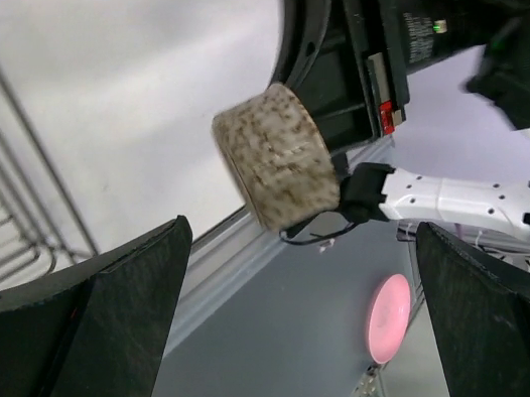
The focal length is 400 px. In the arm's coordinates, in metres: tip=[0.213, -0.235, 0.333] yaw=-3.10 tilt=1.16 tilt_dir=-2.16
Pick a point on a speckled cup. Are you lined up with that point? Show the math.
Speckled cup: at (273, 148)
Going straight down, the gripper lands at: (16, 188)
Gap right in the image ≈ 0.018 m
Gap up in the image ≈ 0.031 m
Image right, in the arm's axes = (cos(yaw), sin(yaw)) = (cos(-3.10), sin(-3.10)) = (-0.999, -0.042)
Image up, in the arm's axes = (-sin(yaw), cos(yaw)) = (0.042, -0.999)
Move = gap right · image right + gap up · image up = 0.018 · (-0.999, -0.042) + 0.031 · (0.042, -0.999) = (-0.017, -0.032) m
Target = tip + move = (0.213, -0.235) + (-0.017, -0.032) = (0.196, -0.267) m
Length of the move = √((-0.017)² + (-0.032)²) = 0.036 m
Lined up (within 0.02 m)? 0.036 ≥ 0.02, so no
